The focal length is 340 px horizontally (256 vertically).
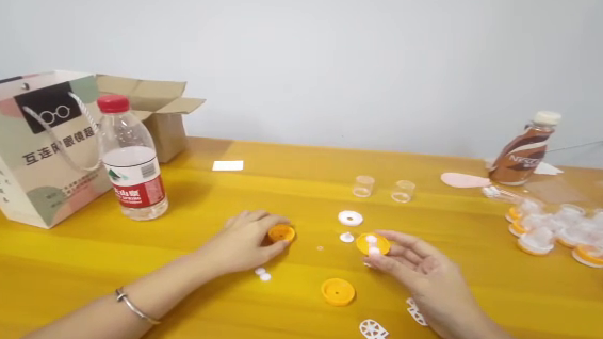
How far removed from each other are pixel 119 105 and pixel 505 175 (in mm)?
618

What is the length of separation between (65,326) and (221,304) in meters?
0.14

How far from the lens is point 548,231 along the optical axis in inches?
17.63

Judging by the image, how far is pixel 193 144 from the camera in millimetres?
710

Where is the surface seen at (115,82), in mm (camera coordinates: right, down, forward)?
(-371, -230, 631)

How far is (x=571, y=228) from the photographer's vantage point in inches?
18.76

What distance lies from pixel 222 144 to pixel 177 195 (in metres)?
0.24

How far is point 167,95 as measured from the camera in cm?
62.6

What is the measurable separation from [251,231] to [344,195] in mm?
225

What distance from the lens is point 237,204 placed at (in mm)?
513

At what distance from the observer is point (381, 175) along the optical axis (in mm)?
621

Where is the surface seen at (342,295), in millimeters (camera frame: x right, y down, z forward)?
(42, 175, 365)

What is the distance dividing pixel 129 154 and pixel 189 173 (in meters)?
0.19

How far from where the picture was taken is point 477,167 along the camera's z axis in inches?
26.31

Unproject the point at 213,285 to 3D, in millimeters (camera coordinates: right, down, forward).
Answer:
(-97, 168, 366)

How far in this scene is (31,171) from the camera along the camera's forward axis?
0.38m

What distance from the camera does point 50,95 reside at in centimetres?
37.7
